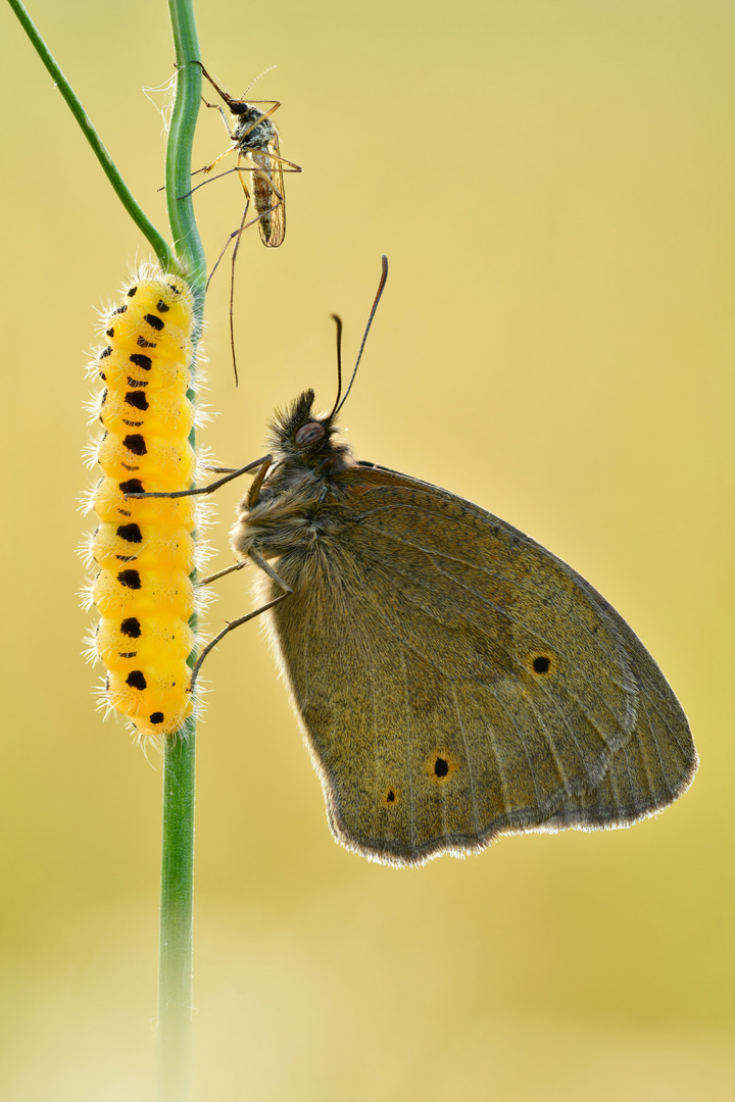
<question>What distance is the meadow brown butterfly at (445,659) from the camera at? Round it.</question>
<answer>~0.06 m</answer>
